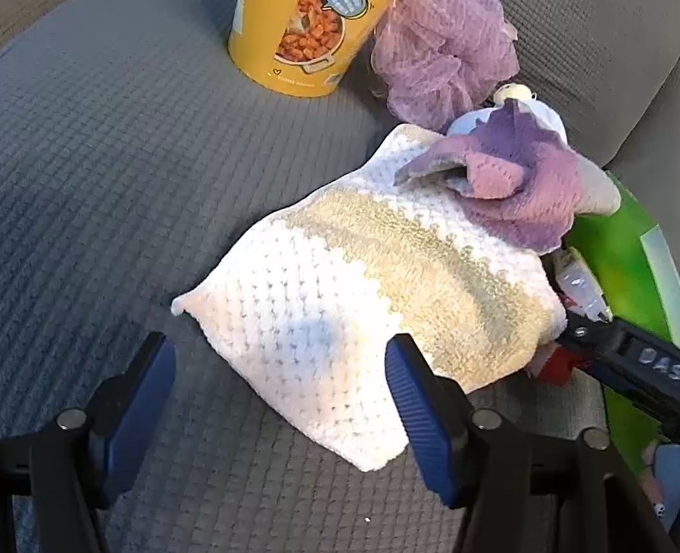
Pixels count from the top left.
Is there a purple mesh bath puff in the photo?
Yes, there is.
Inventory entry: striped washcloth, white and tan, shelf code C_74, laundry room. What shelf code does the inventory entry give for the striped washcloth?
The shelf code given is C_74.
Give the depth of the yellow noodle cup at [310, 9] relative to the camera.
19.2 centimeters
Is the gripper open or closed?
It is open.
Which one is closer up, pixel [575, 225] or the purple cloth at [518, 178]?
the purple cloth at [518, 178]
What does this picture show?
An open gripper is over a white and tan cloth on a grey textured surface, with a purple cloth, a purple mesh puff, a yellow cup and other items nearby.
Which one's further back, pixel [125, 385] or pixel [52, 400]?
pixel [52, 400]
